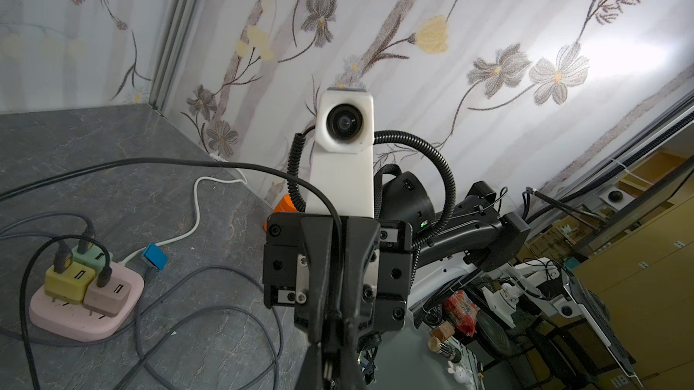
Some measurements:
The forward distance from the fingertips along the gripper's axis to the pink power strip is 167 mm.
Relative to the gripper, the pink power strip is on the left.
